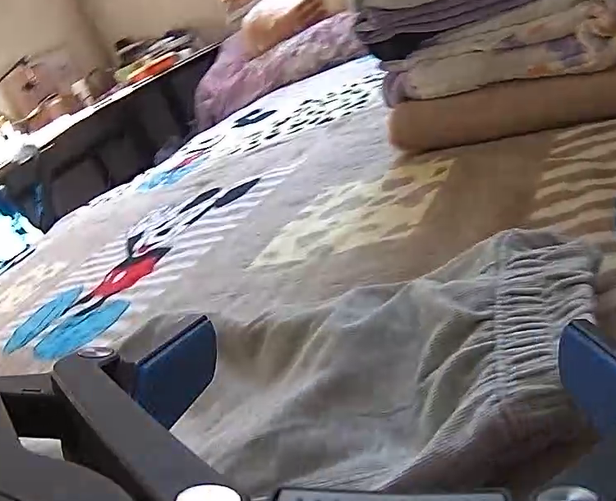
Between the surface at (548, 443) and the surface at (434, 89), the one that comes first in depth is the surface at (548, 443).
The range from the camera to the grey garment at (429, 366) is 0.218 m.
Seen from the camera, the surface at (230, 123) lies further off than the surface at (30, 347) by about 0.857 m.
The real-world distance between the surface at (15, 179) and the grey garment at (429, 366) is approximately 1.761 m.
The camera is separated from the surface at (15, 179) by 1.692 m.
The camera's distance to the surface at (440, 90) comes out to 0.486 m.
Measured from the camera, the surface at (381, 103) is 0.789 m away.
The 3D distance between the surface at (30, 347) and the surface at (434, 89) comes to 0.440 m.
